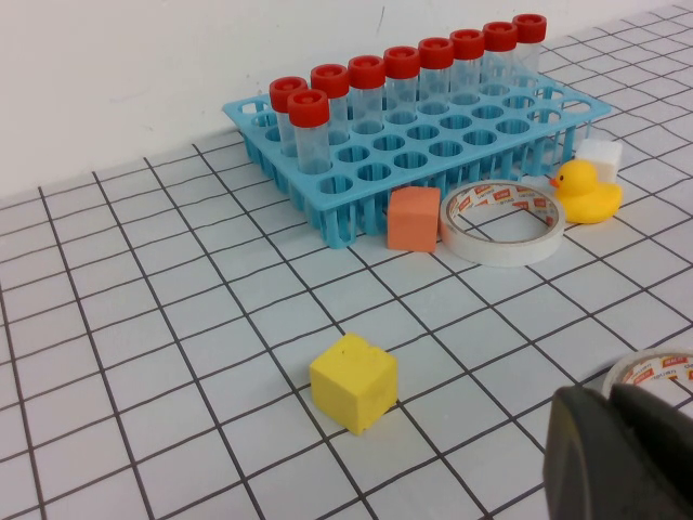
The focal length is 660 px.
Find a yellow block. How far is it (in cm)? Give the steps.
Location: (354, 373)
Endpoints: (323, 411), (387, 352)
Span in pixels = √((387 - 323)² + (411 - 352)²) = 87 px
Physical span ≈ 5.0 cm
Distance from the camera = focal length · physical span / span in pixels = 660 · 5.0 / 87 = 37.9 cm
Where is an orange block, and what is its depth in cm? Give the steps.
Location: (413, 210)
Endpoints: (410, 250), (415, 187)
Span in pixels = √((415 - 410)² + (250 - 187)²) = 63 px
Physical span ≈ 4.8 cm
Distance from the camera = focal length · physical span / span in pixels = 660 · 4.8 / 63 = 50.3 cm
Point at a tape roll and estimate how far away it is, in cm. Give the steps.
Location: (478, 249)
Endpoints: (441, 224), (564, 224)
Span in pixels = 564 - 441 = 123 px
Physical span ≈ 9.0 cm
Distance from the camera = focal length · physical span / span in pixels = 660 · 9.0 / 123 = 48.3 cm
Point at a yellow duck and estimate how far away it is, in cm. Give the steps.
Location: (590, 200)
Endpoints: (557, 173), (610, 216)
Span in pixels = √((610 - 557)² + (216 - 173)²) = 68 px
Physical span ≈ 5.2 cm
Distance from the camera = focal length · physical span / span in pixels = 660 · 5.2 / 68 = 50.5 cm
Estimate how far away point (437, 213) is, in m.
0.503
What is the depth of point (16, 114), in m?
0.557
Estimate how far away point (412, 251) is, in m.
0.497
